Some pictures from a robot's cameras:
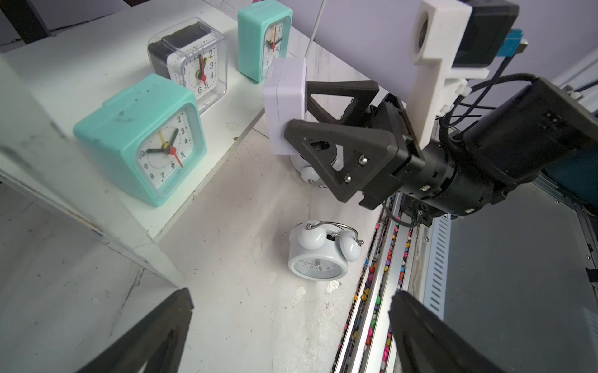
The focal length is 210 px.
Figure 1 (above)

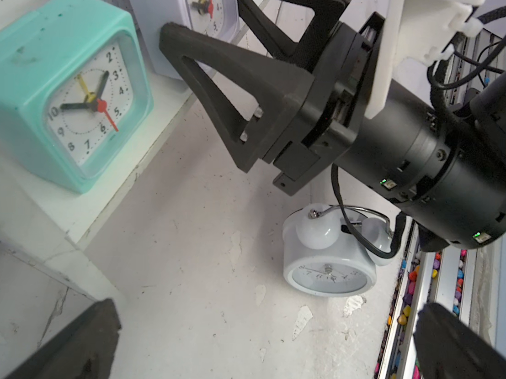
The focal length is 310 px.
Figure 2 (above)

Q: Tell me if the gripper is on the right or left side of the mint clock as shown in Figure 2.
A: Right
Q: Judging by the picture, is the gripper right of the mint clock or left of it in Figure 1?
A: Right
